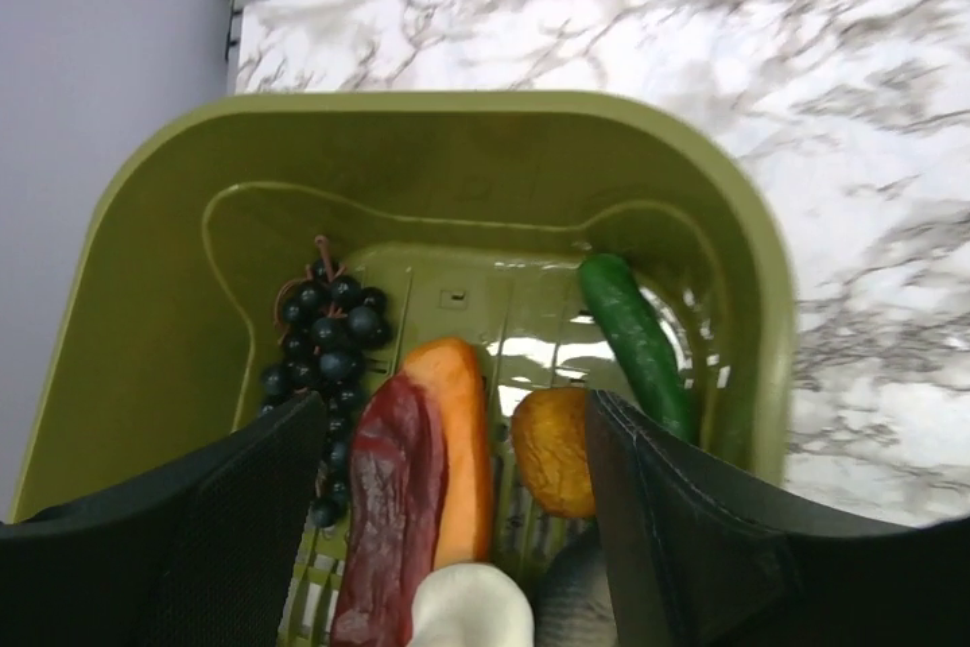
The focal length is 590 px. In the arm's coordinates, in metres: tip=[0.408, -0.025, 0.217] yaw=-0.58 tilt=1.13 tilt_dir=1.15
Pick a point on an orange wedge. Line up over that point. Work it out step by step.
Orange wedge: at (461, 419)
Going straight down, the gripper lands at: (553, 430)
Gap right in the picture: about -0.051 m
Gap up in the picture: about 0.007 m
Picture right, in the arm's axes = (cos(yaw), sin(yaw)) = (cos(-0.58), sin(-0.58)) = (0.836, -0.548)
Picture up, in the arm's axes = (-sin(yaw), cos(yaw)) = (0.548, 0.836)
Move = gap right * picture right + gap up * picture up = -0.051 * (0.836, -0.548) + 0.007 * (0.548, 0.836) = (-0.039, 0.034) m
New position = tip + move = (0.408, -0.025) + (-0.039, 0.034) = (0.369, 0.009) m
Length of the move = sqrt((-0.039)^2 + 0.034^2) = 0.052 m
Lined up already (within 0.02 m)? 0.052 >= 0.02, so no
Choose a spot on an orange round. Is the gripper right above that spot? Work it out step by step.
Orange round: at (554, 452)
Going straight down, the gripper lands at: (553, 430)
Gap right in the picture: about 0.001 m
Gap up in the picture: about -0.010 m
Picture right, in the arm's axes = (cos(yaw), sin(yaw)) = (cos(-0.58), sin(-0.58)) = (0.836, -0.548)
Picture up, in the arm's axes = (-sin(yaw), cos(yaw)) = (0.548, 0.836)
Move = gap right * picture right + gap up * picture up = 0.001 * (0.836, -0.548) + (-0.010) * (0.548, 0.836) = (-0.005, -0.009) m
New position = tip + move = (0.408, -0.025) + (-0.005, -0.009) = (0.403, -0.034) m
Length of the move = sqrt((-0.005)^2 + (-0.009)^2) = 0.010 m
Lined up (within 0.02 m)? 0.010 < 0.02, so yes
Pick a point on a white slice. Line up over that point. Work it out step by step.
White slice: at (472, 609)
Going straight down, the gripper lands at: (553, 430)
Gap right in the picture: about -0.039 m
Gap up in the picture: about -0.081 m
Picture right, in the arm's axes = (cos(yaw), sin(yaw)) = (cos(-0.58), sin(-0.58)) = (0.836, -0.548)
Picture up, in the arm's axes = (-sin(yaw), cos(yaw)) = (0.548, 0.836)
Move = gap right * picture right + gap up * picture up = -0.039 * (0.836, -0.548) + (-0.081) * (0.548, 0.836) = (-0.077, -0.046) m
New position = tip + move = (0.408, -0.025) + (-0.077, -0.046) = (0.331, -0.071) m
Length of the move = sqrt((-0.077)^2 + (-0.046)^2) = 0.090 m
Lined up already (within 0.02 m)? 0.090 >= 0.02, so no
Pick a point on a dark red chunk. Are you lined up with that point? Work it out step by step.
Dark red chunk: at (391, 512)
Going straight down, the gripper lands at: (553, 430)
Gap right in the picture: about -0.092 m
Gap up in the picture: about -0.041 m
Picture right, in the arm's axes = (cos(yaw), sin(yaw)) = (cos(-0.58), sin(-0.58)) = (0.836, -0.548)
Picture up, in the arm's axes = (-sin(yaw), cos(yaw)) = (0.548, 0.836)
Move = gap right * picture right + gap up * picture up = -0.092 * (0.836, -0.548) + (-0.041) * (0.548, 0.836) = (-0.099, 0.016) m
New position = tip + move = (0.408, -0.025) + (-0.099, 0.016) = (0.309, -0.009) m
Length of the move = sqrt((-0.099)^2 + 0.016^2) = 0.100 m
Lined up (within 0.02 m)? 0.100 >= 0.02, so no
